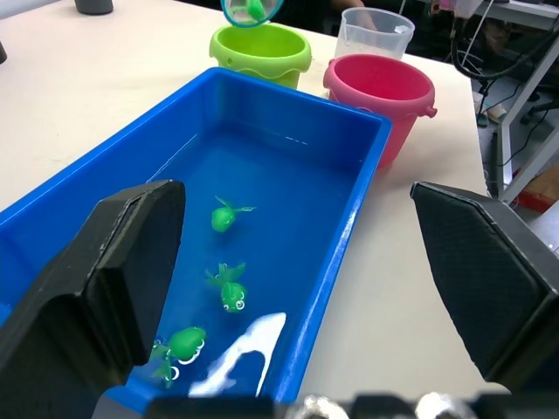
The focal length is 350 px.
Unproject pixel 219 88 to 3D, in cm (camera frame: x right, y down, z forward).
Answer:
(-5.6, -11.7, 32.9)

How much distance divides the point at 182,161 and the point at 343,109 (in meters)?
0.150

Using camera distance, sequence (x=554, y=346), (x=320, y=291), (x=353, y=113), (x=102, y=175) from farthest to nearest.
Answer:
(x=353, y=113) > (x=102, y=175) > (x=320, y=291) > (x=554, y=346)

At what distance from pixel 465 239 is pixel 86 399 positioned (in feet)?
0.260

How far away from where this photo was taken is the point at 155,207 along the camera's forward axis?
7.2 cm

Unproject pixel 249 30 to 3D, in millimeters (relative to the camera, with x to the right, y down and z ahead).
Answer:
(-32, -206, 388)

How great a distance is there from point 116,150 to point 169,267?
176 mm

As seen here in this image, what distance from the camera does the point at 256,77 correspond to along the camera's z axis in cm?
33.2

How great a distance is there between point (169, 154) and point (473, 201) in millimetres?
263

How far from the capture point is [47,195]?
186mm

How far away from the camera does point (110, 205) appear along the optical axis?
0.226 ft

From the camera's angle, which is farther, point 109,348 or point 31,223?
point 31,223

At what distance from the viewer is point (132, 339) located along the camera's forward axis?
0.066 m

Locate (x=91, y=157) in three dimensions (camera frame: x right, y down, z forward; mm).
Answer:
(-116, -33, 212)

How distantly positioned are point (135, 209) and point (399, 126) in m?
0.292

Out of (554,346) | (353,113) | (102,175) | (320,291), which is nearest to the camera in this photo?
(554,346)

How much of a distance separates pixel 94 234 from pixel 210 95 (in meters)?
0.288

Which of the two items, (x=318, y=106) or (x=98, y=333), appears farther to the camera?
(x=318, y=106)

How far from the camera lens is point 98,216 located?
0.216ft

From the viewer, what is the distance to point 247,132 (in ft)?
1.147

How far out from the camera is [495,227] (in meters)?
0.065

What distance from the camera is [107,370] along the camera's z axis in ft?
0.208

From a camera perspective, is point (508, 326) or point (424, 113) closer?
point (508, 326)
